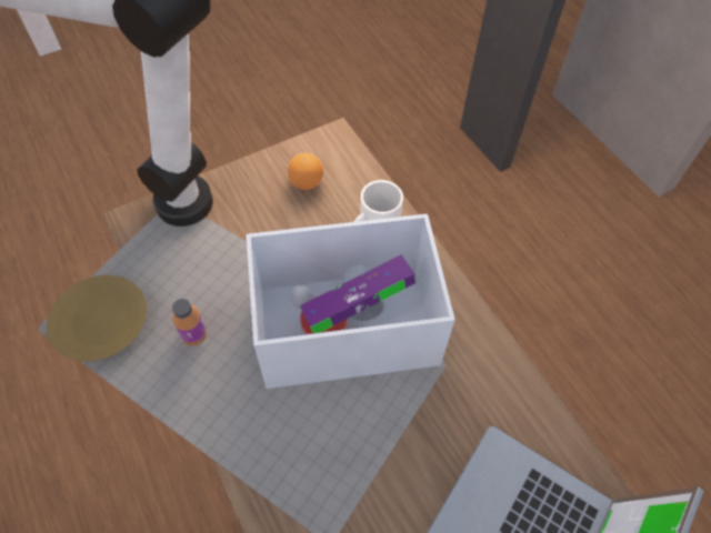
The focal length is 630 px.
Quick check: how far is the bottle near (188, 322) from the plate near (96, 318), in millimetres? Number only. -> 205
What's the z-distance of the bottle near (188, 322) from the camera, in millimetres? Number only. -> 1040
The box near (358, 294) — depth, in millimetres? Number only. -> 1004
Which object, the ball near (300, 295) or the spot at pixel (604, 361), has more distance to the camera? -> spot at pixel (604, 361)
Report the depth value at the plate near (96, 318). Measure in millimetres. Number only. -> 1126
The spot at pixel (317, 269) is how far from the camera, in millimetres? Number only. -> 1134
